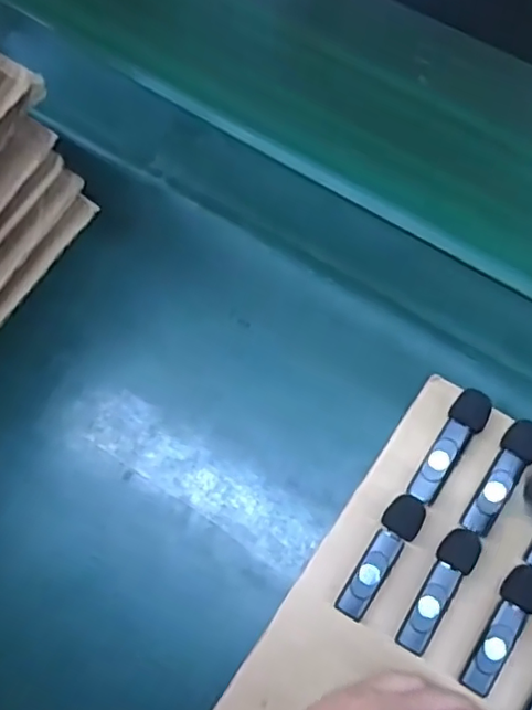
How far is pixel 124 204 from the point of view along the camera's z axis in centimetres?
40.1

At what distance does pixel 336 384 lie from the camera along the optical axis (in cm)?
35.5

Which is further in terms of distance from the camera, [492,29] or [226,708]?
[492,29]

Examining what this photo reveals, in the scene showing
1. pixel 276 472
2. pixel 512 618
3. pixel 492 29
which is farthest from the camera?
pixel 492 29

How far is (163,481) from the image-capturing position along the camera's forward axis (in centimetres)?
35.1

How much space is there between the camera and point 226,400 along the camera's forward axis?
36.4 cm

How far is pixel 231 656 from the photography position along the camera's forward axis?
31.2cm

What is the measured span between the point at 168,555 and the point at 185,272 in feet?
0.53

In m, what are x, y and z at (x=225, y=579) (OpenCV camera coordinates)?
(-0.021, 0.117, 0.329)

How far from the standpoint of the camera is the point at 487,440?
1.057ft

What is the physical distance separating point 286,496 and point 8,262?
20.1cm

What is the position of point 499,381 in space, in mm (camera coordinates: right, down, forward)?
(131, 15, 347)

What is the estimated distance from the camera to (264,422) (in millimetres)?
355

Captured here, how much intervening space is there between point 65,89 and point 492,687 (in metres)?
0.41

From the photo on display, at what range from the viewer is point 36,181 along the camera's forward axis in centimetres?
36.7

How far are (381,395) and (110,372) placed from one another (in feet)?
0.51

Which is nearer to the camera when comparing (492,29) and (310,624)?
(310,624)

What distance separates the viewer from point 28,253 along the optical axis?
1.268 ft

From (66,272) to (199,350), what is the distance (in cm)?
9.7

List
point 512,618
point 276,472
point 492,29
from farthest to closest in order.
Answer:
point 492,29 → point 276,472 → point 512,618

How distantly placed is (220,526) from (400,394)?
121 millimetres

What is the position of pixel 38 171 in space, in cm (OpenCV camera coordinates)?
(-11.8, -9.5, 36.3)

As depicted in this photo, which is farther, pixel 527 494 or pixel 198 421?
pixel 198 421
